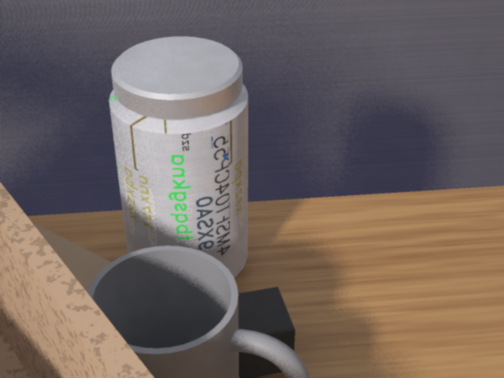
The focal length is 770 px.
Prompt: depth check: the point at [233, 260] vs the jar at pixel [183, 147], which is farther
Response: The point at [233, 260] is deeper.

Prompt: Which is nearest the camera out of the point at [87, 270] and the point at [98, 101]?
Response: The point at [87, 270] is nearer.

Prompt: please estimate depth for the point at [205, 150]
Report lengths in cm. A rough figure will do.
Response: I'd say 40 centimeters.

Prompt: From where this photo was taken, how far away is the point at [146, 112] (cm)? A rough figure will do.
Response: The depth is 39 centimeters.

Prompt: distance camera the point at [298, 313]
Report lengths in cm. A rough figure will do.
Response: Maybe 45 centimeters.

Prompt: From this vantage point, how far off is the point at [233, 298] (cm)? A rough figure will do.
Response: Around 34 centimeters.

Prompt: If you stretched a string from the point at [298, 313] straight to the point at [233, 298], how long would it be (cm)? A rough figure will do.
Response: My estimate is 12 centimeters.

